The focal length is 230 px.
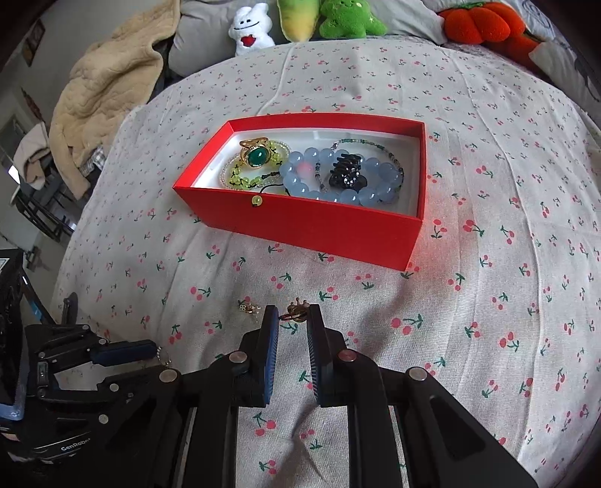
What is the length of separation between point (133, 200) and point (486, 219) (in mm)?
409

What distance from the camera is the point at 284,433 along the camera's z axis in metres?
0.108

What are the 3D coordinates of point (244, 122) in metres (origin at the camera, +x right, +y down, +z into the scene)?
(-0.047, -0.126, 0.191)

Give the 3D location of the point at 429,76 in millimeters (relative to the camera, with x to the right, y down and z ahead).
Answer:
(200, -262, 220)

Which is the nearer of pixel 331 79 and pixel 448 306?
pixel 448 306

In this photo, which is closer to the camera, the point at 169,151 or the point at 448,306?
the point at 448,306

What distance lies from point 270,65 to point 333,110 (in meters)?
0.223

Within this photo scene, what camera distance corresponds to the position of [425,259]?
13.7 cm

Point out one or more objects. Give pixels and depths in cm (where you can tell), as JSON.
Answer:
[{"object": "blue bead bracelet", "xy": [338, 176]}, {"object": "gold earring", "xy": [295, 314], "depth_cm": 13.5}, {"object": "green ring", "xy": [257, 156]}, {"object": "red box", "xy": [308, 225], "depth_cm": 13.8}]

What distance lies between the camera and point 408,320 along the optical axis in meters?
0.121

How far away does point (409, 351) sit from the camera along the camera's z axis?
11.3 cm

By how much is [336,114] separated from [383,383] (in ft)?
0.573

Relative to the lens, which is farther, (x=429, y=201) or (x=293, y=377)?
(x=429, y=201)

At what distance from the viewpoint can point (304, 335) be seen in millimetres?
142

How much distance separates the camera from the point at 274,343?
0.090 m

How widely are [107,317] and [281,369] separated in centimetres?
21.3

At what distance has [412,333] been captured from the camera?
11.7 centimetres

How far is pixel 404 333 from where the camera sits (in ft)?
0.391
